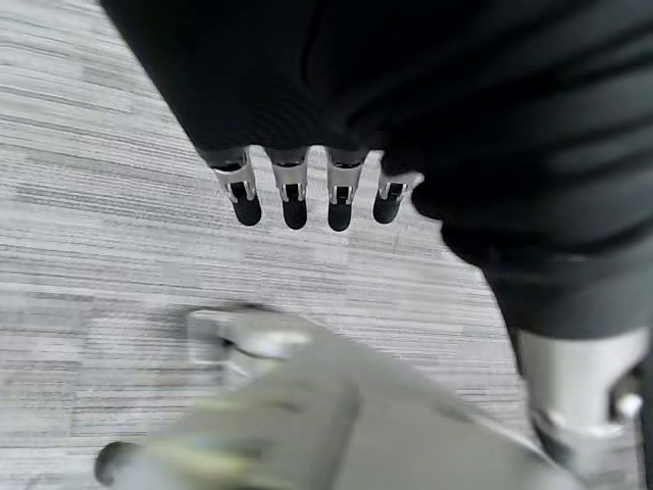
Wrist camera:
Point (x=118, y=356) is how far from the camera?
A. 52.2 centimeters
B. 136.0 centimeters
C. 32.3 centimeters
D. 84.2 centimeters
A. 52.2 centimeters
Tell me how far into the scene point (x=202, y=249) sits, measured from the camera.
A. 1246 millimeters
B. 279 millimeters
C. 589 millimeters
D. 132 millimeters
C. 589 millimeters
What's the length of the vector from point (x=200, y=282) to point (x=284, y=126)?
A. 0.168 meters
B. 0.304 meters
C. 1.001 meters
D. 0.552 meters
D. 0.552 meters
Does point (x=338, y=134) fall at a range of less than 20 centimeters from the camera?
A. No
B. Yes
B. Yes
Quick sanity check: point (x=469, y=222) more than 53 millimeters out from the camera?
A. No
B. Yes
B. Yes
